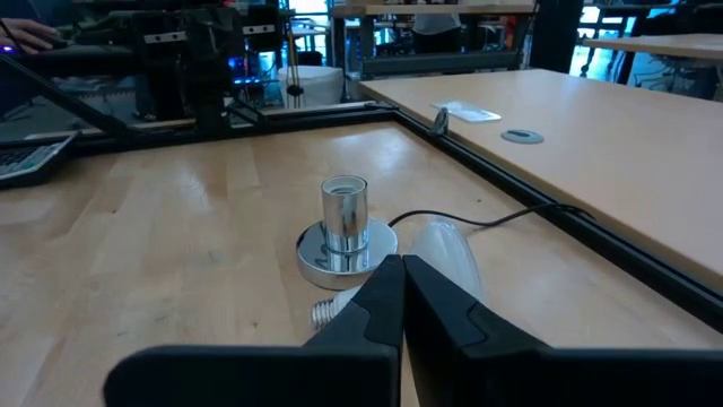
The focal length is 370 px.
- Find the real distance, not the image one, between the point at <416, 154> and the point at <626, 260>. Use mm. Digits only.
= 333
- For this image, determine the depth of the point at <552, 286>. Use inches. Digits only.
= 12.5
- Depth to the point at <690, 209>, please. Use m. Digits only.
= 0.423
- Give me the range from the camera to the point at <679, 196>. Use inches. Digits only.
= 17.8
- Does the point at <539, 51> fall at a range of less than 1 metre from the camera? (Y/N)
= N
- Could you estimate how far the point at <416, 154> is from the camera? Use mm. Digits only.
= 594
